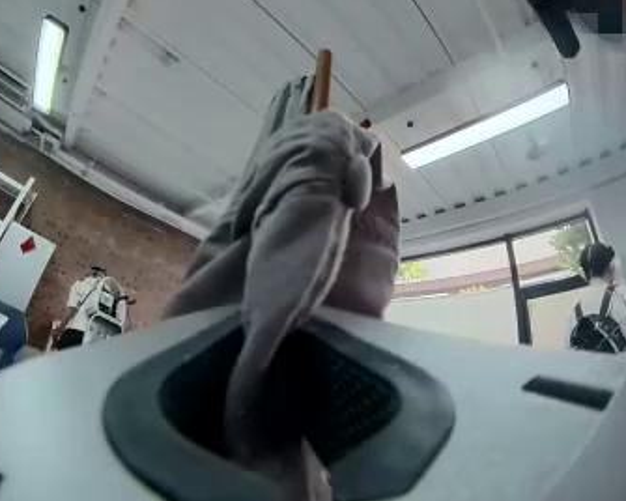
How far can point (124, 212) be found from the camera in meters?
3.361

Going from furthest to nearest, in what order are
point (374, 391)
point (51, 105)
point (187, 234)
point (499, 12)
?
point (187, 234) > point (51, 105) > point (499, 12) > point (374, 391)

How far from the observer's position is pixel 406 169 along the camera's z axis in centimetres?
259.7

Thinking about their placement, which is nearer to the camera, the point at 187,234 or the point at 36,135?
the point at 36,135

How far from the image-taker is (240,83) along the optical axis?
70.71 inches

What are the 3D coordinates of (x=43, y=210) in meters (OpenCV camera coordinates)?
(-3.271, -0.279, 2.558)

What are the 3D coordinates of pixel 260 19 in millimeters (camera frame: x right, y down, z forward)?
(-287, -1378, 1301)

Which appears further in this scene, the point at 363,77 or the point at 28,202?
the point at 28,202

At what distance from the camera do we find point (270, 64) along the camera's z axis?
5.333ft

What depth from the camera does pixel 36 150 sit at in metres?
2.448

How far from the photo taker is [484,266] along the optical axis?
3171 millimetres

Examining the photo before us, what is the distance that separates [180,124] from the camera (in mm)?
2278

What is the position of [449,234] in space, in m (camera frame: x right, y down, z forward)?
(1.608, -0.133, 3.275)

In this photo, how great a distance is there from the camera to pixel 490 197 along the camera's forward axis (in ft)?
9.692

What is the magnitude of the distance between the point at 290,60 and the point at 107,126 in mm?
2237

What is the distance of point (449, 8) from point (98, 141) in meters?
3.720

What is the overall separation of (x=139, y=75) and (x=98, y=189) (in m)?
2.120

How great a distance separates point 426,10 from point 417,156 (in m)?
0.973

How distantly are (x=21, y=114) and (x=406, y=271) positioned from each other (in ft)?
16.771

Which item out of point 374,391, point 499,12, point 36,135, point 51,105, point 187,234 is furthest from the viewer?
point 187,234

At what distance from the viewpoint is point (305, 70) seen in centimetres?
166.1

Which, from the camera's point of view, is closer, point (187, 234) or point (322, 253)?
point (322, 253)

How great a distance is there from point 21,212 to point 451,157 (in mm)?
4628
